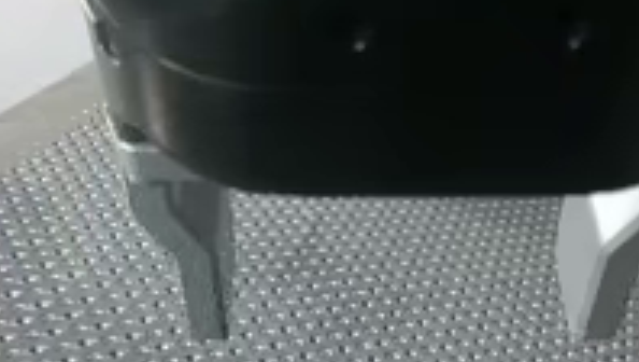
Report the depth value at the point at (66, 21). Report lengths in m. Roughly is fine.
1.69 metres.
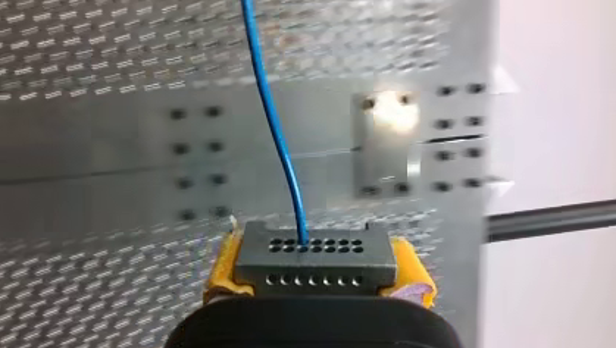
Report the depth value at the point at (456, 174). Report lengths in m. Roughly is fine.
0.43 metres.
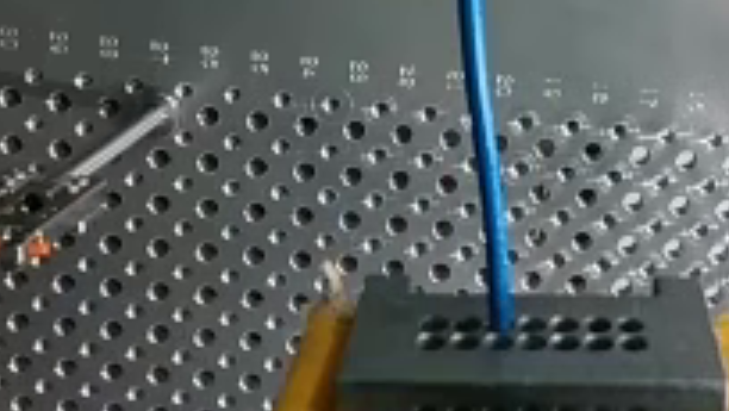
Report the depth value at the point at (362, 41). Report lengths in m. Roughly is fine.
0.44 metres.
